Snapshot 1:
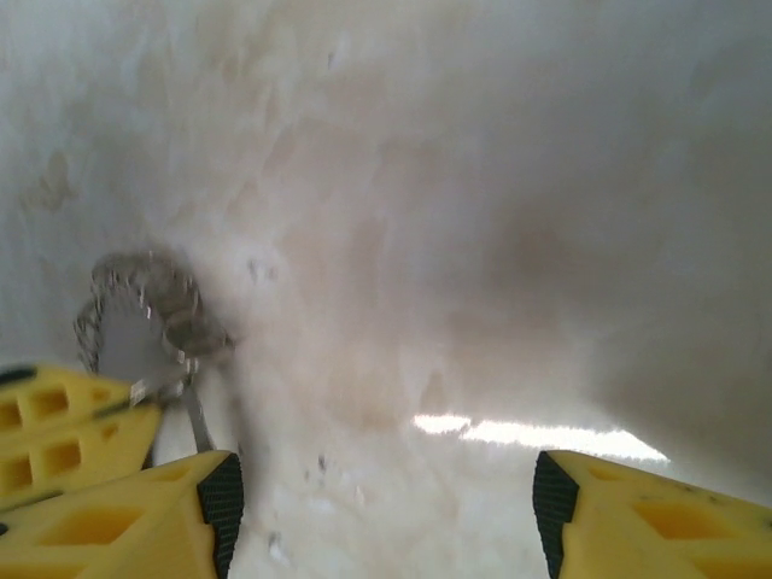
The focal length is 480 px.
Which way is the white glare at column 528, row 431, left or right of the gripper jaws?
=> Right.
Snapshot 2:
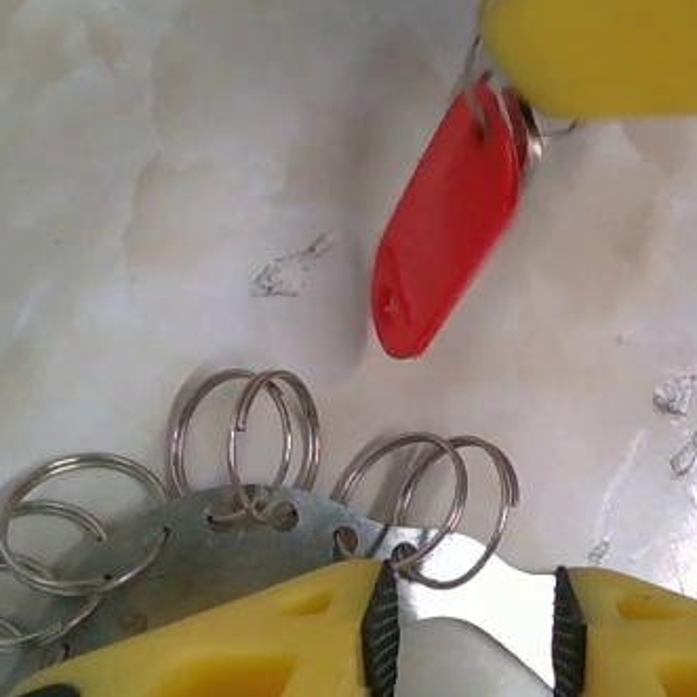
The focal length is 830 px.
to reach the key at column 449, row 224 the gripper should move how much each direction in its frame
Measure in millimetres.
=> Left: 4 mm, up: 32 mm, forward: 37 mm.
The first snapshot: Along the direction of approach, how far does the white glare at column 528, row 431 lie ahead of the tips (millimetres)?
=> 24 mm.
